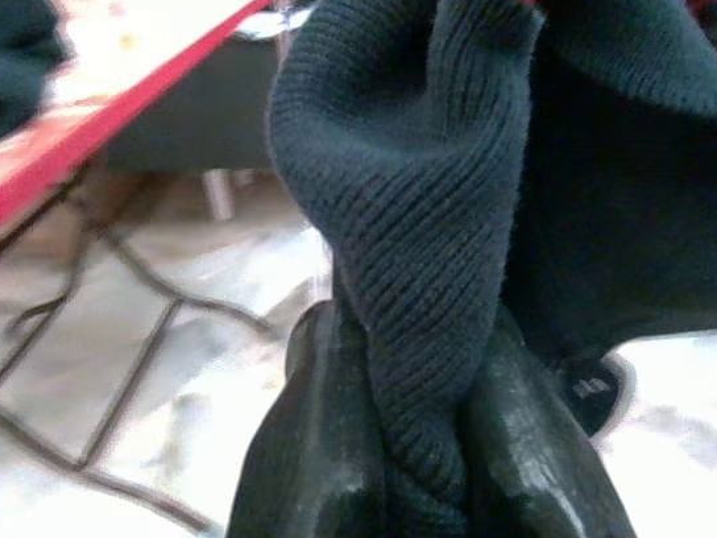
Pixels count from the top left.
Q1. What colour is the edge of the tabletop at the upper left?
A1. The edge of the tabletop is red.

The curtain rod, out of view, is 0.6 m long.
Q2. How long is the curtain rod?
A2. The curtain rod is 0.6 m long.

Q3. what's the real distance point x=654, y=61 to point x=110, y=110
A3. around 0.531 m

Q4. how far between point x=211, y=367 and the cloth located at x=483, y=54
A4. around 1.094 m

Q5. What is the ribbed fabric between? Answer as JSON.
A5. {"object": "ribbed fabric", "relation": "between", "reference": "two black gripper fingers"}

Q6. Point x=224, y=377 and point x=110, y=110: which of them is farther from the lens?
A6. point x=224, y=377

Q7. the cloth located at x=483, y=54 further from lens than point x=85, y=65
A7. no

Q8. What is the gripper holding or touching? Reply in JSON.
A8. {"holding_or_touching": "dark ribbed knit fabric"}

